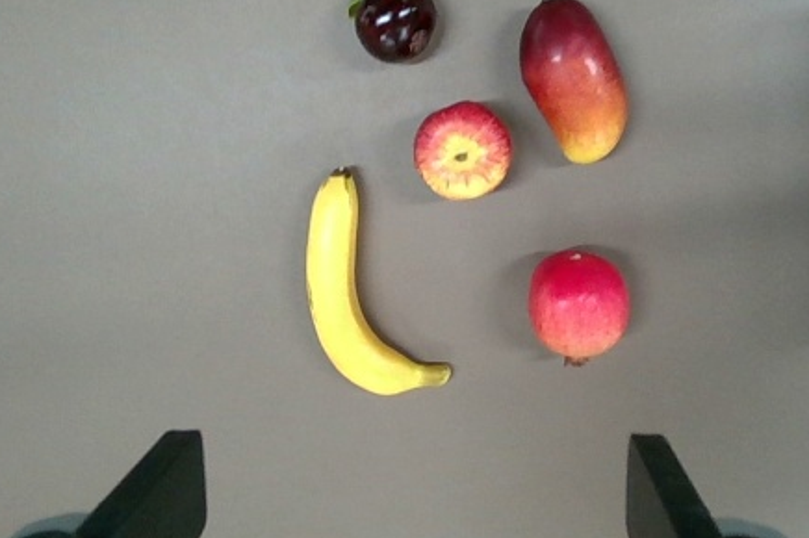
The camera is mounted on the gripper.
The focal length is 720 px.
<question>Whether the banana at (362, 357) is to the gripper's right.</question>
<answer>No.</answer>
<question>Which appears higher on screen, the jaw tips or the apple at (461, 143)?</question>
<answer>The apple at (461, 143).</answer>
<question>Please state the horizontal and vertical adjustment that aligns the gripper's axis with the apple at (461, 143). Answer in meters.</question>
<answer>Right 0.010 m / up 0.071 m.</answer>
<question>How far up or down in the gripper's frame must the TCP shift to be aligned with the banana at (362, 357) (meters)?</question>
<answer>Down 0.098 m.</answer>
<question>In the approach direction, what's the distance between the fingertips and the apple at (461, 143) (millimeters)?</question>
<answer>357 mm.</answer>
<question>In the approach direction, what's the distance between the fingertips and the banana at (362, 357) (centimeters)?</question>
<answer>39.7 cm.</answer>
